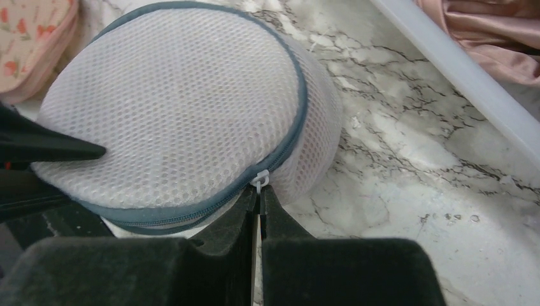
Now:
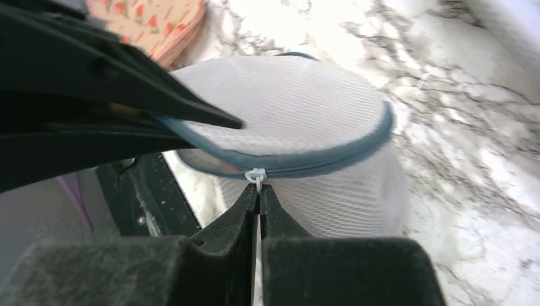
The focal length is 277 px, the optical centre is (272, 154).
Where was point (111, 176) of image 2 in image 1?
[16, 210]
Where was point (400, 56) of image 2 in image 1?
[285, 29]
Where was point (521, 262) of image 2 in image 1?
[420, 218]
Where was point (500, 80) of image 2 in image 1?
[379, 40]
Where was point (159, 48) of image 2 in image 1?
[30, 56]
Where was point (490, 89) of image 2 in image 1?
[372, 51]
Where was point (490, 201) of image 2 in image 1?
[386, 164]
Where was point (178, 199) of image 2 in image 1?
[93, 220]
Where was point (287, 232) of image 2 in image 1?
on the gripper
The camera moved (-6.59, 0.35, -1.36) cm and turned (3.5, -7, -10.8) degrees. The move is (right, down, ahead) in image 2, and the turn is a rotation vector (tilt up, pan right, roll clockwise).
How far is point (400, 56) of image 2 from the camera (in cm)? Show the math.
Same point in image 1: (285, 29)
Lens distortion: small
With the camera's turn undone = (285, 29) rotated by (-3.5, 7, 10.8) degrees = (340, 54)
Disparity in x = 340 - 400 = -60 px
Pixels from centre = 340 - 272 = 68 px
Depth = (focal length * move right - pixels from centre * move ahead) / disparity = (277 * (-6.59) - 68 * (-1.36)) / (-60) = (-1825.43 - (-92.48)) / (-60) = -1732.95 / (-60) = 28.9 cm
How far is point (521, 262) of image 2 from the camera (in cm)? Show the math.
Same point in image 1: (420, 218)
Lens distortion: small
With the camera's turn undone = (420, 218) rotated by (-3.5, 7, 10.8) degrees = (452, 274)
Disparity in x = 452 - 521 = -69 px
Pixels from centre = 452 - 272 = 180 px
Depth = (focal length * move right - pixels from centre * move ahead) / disparity = (277 * (-6.59) - 180 * (-1.36)) / (-69) = (-1825.43 - (-244.8)) / (-69) = -1580.63 / (-69) = 22.9 cm
